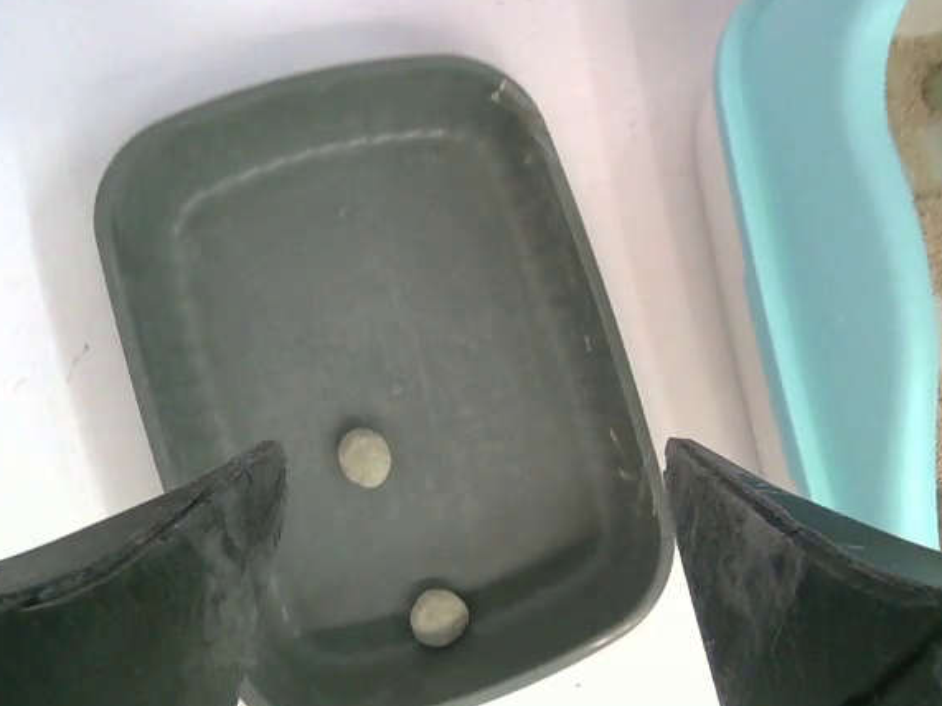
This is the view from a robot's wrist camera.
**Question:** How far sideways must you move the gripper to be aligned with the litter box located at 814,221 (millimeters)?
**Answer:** Looks like 170 mm right.

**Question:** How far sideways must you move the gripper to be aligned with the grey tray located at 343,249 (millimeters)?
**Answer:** Looks like 85 mm left.

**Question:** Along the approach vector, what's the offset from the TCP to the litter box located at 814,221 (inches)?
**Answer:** Close to 7.2 in.

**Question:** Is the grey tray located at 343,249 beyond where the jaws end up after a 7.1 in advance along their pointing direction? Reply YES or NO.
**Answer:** YES

